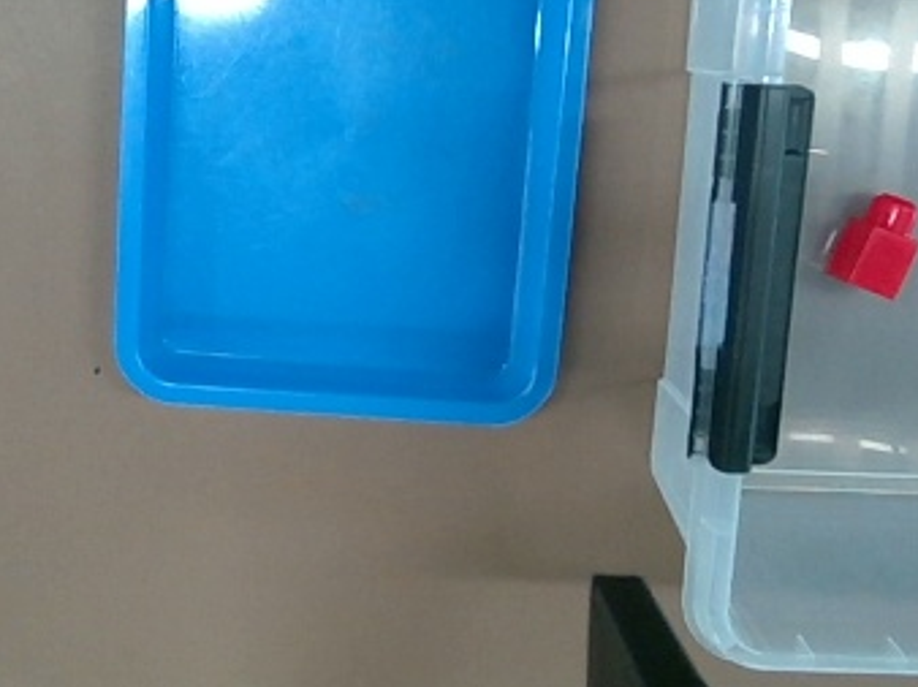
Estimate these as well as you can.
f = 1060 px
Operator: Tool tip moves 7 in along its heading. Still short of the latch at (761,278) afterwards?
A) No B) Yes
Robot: B) Yes
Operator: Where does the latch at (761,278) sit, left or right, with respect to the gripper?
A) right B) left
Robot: A) right
